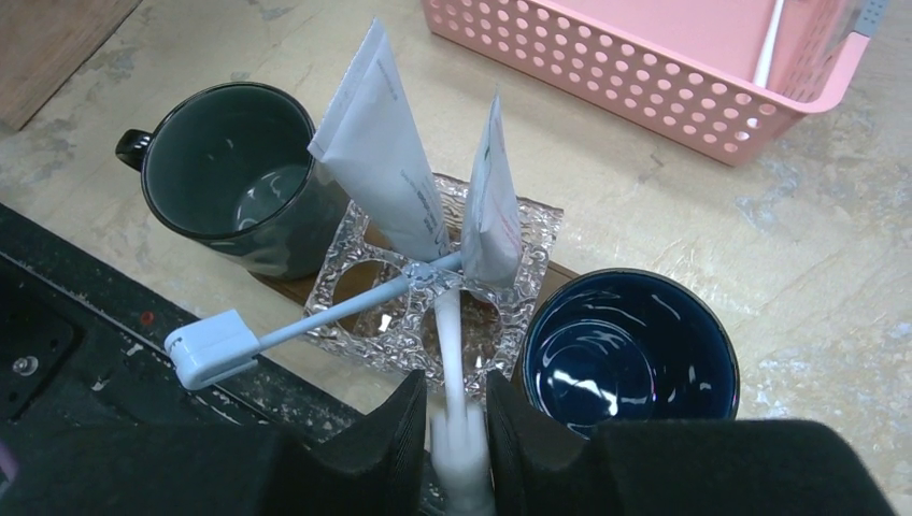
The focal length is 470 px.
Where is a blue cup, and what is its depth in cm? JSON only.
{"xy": [628, 354], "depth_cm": 26.9}
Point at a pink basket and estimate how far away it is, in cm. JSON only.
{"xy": [679, 90], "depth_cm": 29.6}
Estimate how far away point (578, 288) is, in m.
0.208
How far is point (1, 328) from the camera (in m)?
0.328
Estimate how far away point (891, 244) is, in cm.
31.4
